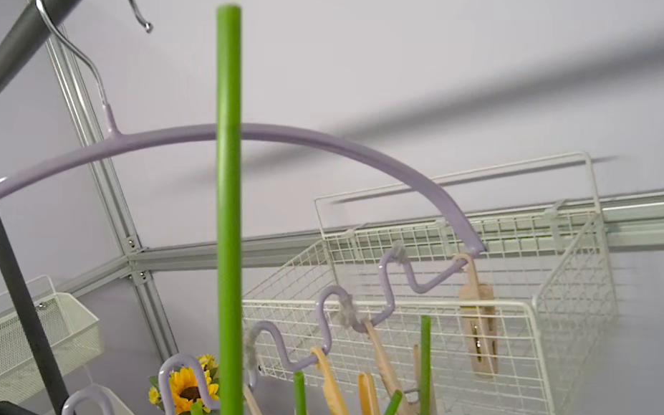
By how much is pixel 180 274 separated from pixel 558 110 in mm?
614

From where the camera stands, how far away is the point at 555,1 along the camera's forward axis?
16.02 inches

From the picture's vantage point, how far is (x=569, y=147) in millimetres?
428

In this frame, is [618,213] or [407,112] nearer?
[618,213]

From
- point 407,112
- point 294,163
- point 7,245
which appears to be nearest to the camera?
point 7,245

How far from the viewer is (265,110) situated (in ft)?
1.93

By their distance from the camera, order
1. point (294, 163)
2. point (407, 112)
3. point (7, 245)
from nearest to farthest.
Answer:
1. point (7, 245)
2. point (407, 112)
3. point (294, 163)

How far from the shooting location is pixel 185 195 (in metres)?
0.73

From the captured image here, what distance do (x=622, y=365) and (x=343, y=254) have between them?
0.866ft

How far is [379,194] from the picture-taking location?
0.53m

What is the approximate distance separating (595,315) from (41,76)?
850mm

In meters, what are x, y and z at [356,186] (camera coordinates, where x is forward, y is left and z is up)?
(0.547, -0.021, 0.019)

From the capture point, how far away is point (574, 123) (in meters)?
0.42

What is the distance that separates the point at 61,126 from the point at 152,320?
378 millimetres

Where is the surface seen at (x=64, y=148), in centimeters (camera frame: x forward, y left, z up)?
(79.9, 48.1, 10.2)

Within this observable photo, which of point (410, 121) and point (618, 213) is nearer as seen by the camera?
point (618, 213)

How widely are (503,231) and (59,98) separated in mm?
751

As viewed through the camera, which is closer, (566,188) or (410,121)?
(566,188)

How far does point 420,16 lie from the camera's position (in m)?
0.46

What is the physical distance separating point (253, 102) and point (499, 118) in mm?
280

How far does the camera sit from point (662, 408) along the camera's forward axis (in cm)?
45.2

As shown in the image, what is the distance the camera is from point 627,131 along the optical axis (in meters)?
0.41

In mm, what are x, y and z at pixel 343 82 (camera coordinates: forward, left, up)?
(520, -6, 117)
